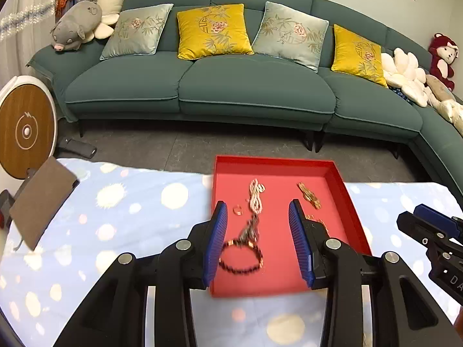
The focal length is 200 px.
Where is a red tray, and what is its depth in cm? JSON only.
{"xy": [277, 163], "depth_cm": 38.4}
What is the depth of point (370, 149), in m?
1.241
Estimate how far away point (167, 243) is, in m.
0.267
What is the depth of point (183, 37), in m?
0.923
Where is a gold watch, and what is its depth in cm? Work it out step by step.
Location: (309, 195)
Edge pixels: (296, 184), (321, 207)
Span in pixels = sqrt((321 - 296)**2 + (207 - 184)**2) = 34 px
Actual span ~ 6.7 cm
Distance from the camera = focal length * actual span / span in pixels = 200 * 6.7 / 34 = 39.4 cm
